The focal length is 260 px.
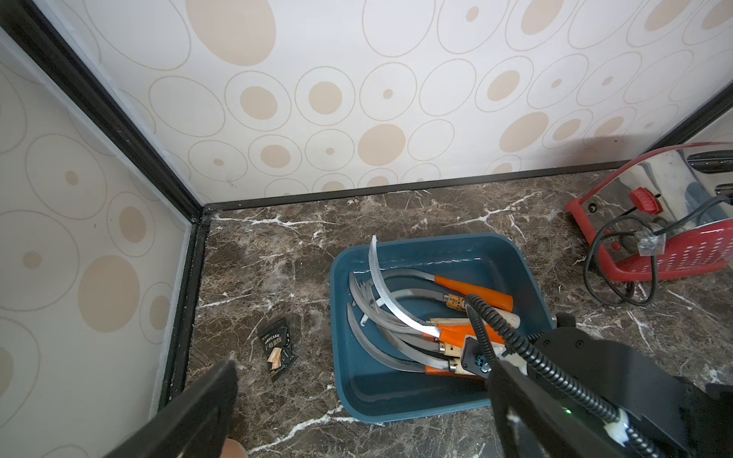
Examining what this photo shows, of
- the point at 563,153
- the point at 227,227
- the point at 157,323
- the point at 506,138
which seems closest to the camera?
the point at 157,323

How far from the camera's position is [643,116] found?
606 millimetres

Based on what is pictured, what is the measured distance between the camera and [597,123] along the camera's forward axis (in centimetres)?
60.4

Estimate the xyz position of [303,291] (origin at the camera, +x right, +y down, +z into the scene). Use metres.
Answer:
(-0.114, 0.112, 0.490)

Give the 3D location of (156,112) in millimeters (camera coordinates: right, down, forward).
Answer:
(-335, -176, 414)

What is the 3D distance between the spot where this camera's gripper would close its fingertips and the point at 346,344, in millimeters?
373

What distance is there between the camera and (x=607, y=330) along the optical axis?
1.569ft

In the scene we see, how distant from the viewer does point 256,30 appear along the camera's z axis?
1.150 ft

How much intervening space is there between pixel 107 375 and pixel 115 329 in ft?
0.189

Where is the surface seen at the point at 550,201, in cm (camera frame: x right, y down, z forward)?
(45.4, -6.0, 62.0)

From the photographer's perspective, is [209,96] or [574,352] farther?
[209,96]

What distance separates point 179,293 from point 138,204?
0.179 m

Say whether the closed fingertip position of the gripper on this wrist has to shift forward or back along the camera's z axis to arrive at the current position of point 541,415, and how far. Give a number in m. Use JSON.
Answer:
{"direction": "back", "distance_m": 0.025}

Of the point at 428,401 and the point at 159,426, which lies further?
the point at 428,401

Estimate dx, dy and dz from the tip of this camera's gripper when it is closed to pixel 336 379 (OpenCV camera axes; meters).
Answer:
(-0.038, 0.148, 0.264)

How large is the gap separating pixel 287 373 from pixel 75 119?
1.522 ft

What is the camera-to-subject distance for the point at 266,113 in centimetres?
45.0

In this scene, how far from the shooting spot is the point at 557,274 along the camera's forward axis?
1.734 feet

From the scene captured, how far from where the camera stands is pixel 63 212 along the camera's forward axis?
12.82 inches

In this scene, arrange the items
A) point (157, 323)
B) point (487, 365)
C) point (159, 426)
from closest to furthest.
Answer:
1. point (159, 426)
2. point (487, 365)
3. point (157, 323)

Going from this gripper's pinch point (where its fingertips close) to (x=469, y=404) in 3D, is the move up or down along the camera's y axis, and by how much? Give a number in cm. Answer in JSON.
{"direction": "down", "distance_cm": 17.6}

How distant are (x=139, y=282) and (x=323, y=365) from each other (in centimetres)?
33.9

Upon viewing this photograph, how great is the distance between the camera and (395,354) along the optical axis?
17.32 inches

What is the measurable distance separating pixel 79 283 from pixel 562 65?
82.8cm

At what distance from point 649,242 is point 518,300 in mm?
216

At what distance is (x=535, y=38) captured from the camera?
1.387 ft

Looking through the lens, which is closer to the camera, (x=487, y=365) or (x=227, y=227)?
(x=487, y=365)
